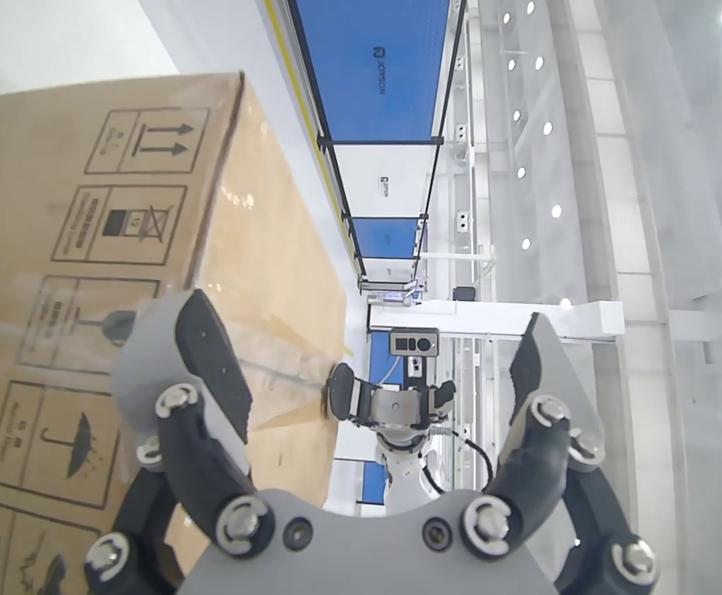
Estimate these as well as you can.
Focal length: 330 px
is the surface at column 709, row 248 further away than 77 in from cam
yes
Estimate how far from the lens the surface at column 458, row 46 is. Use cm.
Roughly 208.9 cm from the viewpoint.
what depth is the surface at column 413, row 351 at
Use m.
I'd say 0.436 m.
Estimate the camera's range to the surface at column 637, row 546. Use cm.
Its depth is about 5.9 cm.
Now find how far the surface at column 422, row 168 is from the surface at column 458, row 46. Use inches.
45.8 in
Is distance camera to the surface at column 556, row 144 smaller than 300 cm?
no
